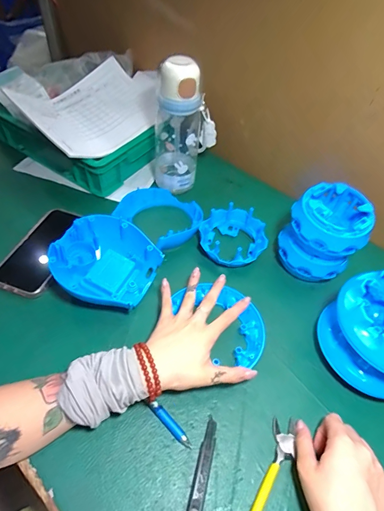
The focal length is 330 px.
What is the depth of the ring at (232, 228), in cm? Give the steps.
Opposite edges: (199, 239), (268, 240)
True span ≈ 11.1 cm
Span in the image = sqrt((268 - 199)^2 + (240 - 239)^2) = 69 px
Depth = focal length * true span / span in the image = 330 * 11.1 / 69 = 53.1 cm
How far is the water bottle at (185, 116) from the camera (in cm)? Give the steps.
Opposite edges: (186, 55), (182, 193)
True span ≈ 23.1 cm
Span in the image = sqrt((186 - 182)^2 + (193 - 55)^2) = 138 px
Depth = focal length * true span / span in the image = 330 * 23.1 / 138 = 55.2 cm
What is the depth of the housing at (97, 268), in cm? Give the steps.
Opposite edges: (69, 228), (141, 300)
True span ≈ 14.5 cm
Span in the image = sqrt((141 - 69)^2 + (300 - 228)^2) = 102 px
Depth = focal length * true span / span in the image = 330 * 14.5 / 102 = 46.9 cm
